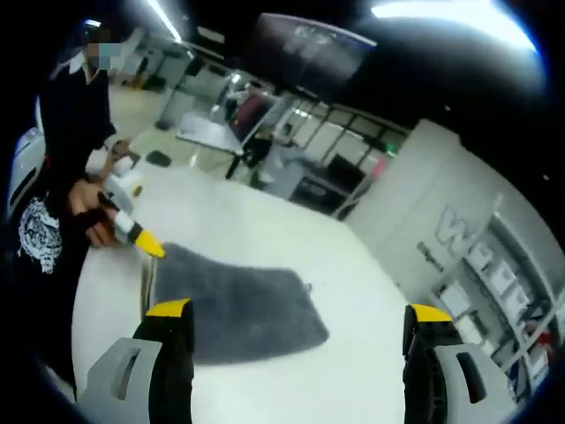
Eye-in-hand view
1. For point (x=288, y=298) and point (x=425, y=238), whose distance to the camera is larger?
point (x=425, y=238)
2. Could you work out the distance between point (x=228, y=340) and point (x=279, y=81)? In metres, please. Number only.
0.765
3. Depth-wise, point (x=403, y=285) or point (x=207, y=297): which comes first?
point (x=207, y=297)
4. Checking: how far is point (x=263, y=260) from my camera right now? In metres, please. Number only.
0.469
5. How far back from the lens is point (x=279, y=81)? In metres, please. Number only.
0.551
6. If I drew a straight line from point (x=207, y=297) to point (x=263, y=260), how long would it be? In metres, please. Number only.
0.210
